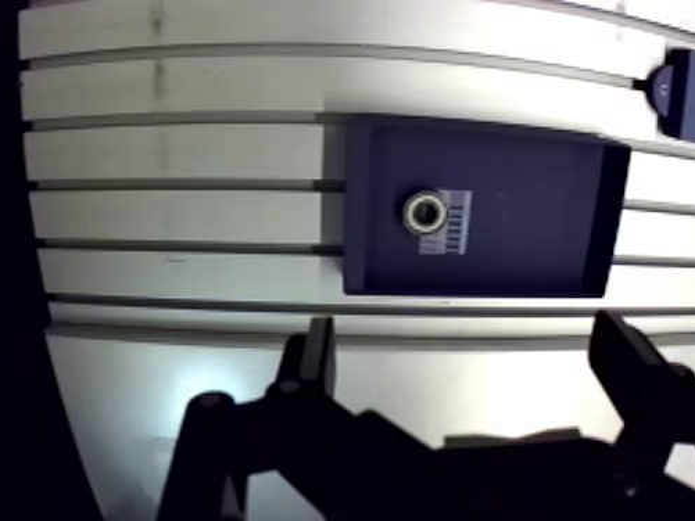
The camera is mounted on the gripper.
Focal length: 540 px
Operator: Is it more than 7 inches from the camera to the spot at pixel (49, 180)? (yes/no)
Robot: Yes.
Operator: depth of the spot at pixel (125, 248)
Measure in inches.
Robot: 16.0 inches.
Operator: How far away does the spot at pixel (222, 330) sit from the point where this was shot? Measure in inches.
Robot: 16.9 inches.
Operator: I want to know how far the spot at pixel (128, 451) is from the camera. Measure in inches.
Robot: 18.2 inches.
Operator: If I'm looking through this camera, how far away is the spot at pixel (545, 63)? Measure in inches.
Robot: 14.0 inches.
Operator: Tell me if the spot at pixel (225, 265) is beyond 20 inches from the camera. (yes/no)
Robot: No.
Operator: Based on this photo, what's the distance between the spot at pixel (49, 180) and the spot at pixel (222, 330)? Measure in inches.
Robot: 7.6 inches.
